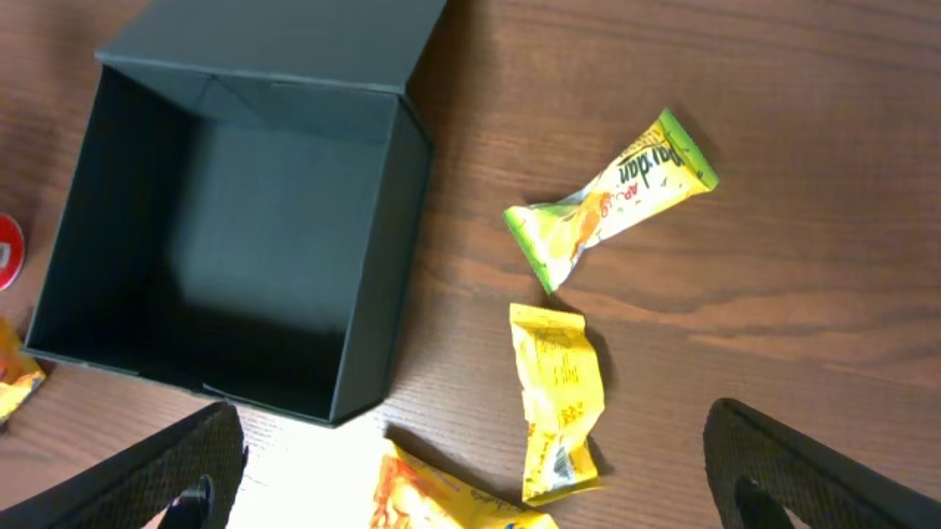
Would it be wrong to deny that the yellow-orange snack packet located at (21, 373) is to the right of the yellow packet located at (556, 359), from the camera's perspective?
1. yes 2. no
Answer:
2
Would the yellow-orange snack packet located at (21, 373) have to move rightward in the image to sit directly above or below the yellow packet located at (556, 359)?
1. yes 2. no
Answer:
1
